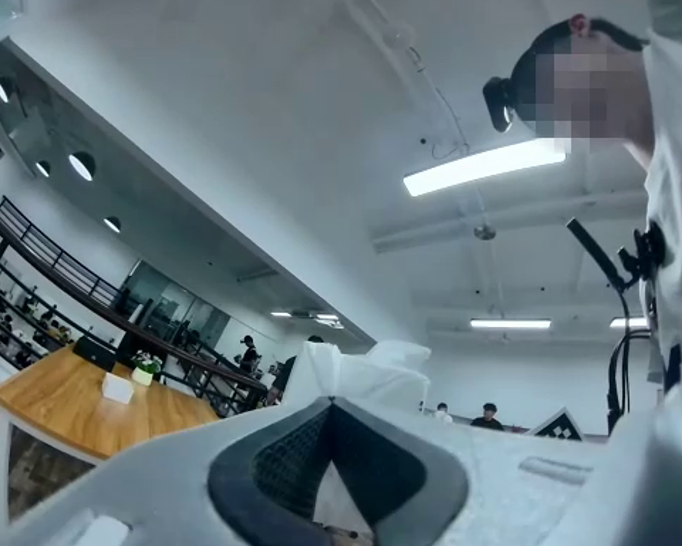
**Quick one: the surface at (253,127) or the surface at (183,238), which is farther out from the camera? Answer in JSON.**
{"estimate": "surface at (183,238)"}

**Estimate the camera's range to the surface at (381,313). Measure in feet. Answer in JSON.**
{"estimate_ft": 11.4}

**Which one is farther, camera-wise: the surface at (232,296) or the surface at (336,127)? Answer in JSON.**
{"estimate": "surface at (232,296)"}

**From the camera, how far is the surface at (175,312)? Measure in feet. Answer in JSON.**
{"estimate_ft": 19.0}

